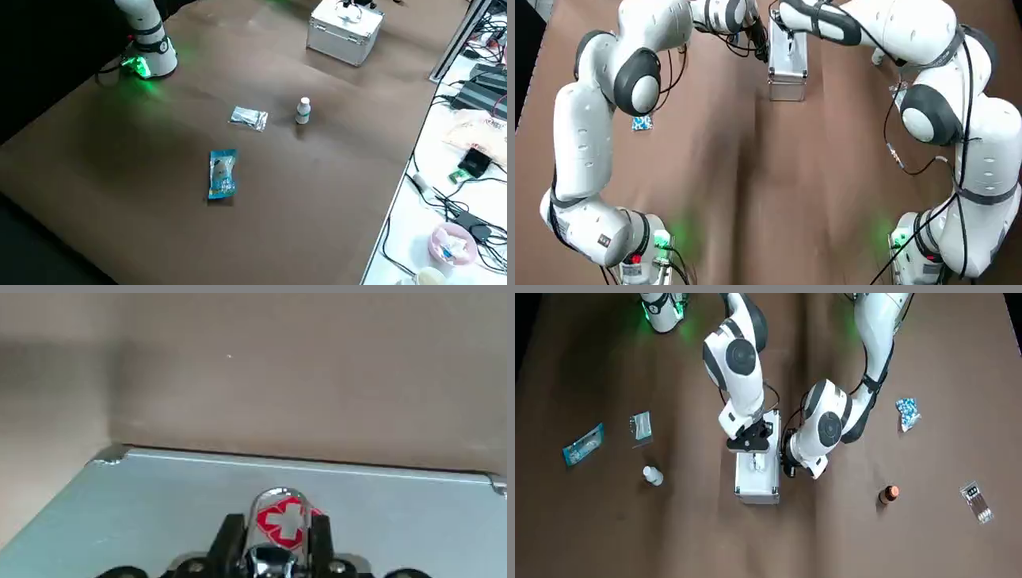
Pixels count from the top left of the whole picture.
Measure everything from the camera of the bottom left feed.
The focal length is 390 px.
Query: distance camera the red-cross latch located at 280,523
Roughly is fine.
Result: 16cm
